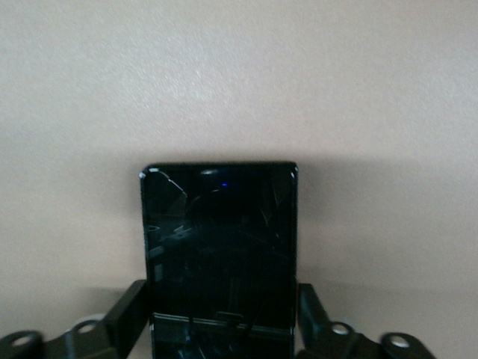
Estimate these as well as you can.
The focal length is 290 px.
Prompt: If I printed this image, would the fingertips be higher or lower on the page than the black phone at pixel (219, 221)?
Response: lower

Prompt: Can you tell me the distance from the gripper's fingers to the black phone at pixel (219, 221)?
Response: 6.0 centimeters

